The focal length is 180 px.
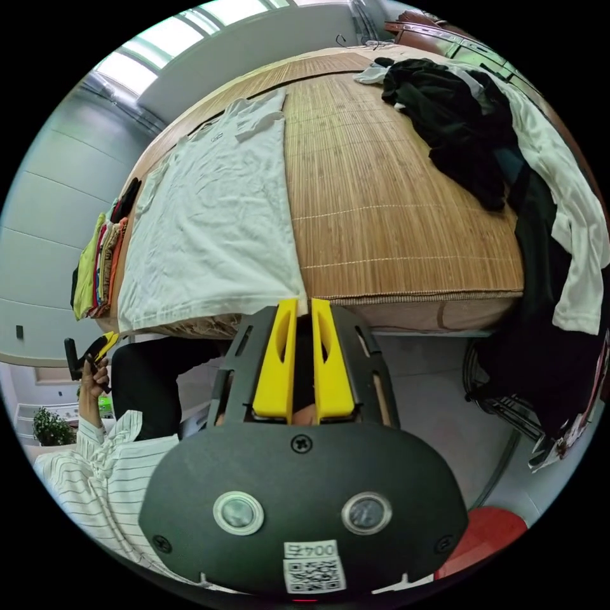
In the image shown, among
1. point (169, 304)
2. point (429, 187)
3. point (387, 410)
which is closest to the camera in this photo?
point (387, 410)

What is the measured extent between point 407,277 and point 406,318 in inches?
2.37

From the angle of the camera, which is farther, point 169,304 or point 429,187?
point 169,304

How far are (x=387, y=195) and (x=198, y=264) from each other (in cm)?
31.5

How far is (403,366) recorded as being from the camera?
776 millimetres

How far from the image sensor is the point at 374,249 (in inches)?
7.47

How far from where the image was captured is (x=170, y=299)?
0.284 meters

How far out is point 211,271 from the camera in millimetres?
258

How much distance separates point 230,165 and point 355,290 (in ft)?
1.252

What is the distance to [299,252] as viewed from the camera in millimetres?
218

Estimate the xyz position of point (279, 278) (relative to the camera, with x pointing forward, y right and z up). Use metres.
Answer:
(0.213, -0.034, 0.040)

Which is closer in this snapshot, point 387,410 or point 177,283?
point 387,410

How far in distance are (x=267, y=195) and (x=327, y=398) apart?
28.8 centimetres

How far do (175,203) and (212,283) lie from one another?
32.9 cm

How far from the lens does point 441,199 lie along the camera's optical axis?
16.7cm

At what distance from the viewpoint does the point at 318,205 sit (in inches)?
8.61

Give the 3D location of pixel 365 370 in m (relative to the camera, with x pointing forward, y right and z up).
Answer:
(0.073, 0.026, -0.026)

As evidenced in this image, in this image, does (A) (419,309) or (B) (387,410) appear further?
(A) (419,309)

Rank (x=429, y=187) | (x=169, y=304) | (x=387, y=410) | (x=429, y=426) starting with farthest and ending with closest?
(x=429, y=426) → (x=169, y=304) → (x=429, y=187) → (x=387, y=410)

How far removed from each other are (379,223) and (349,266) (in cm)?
6.7

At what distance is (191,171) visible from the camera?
34.7 centimetres

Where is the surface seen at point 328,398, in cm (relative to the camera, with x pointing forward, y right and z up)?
(6.4, 0.9, -3.4)

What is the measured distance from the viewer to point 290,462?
4.0cm
